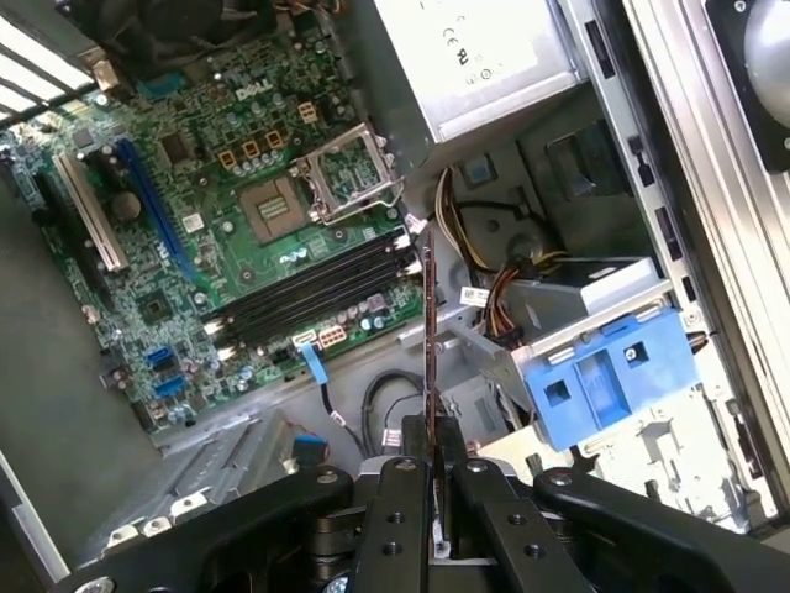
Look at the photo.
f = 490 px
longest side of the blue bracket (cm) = 8.2
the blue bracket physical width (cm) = 4.2
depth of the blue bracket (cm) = 24.2
